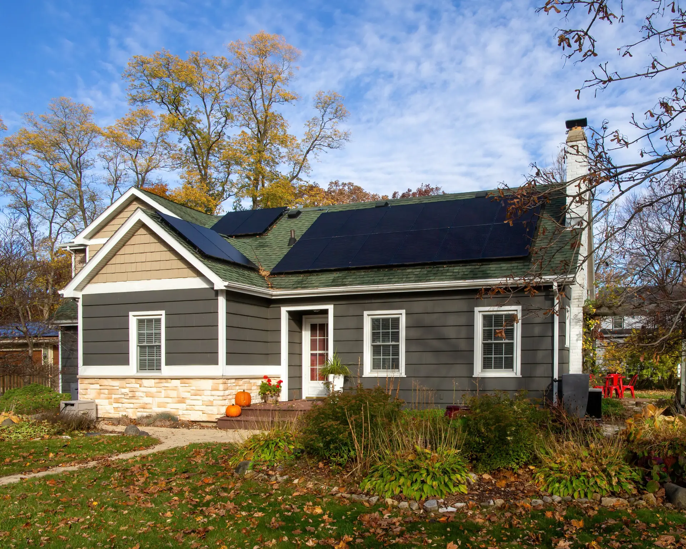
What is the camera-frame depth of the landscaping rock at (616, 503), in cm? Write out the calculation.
Edges: (600, 502), (628, 502)
Real size across the view ~ 30.4 cm
Size in pixels = 628 - 600 = 28 px
Focal length ~ 600 px
Distance from the camera = focal length * real size / size in pixels = 600 * 30.4 / 28 = 651.4 cm
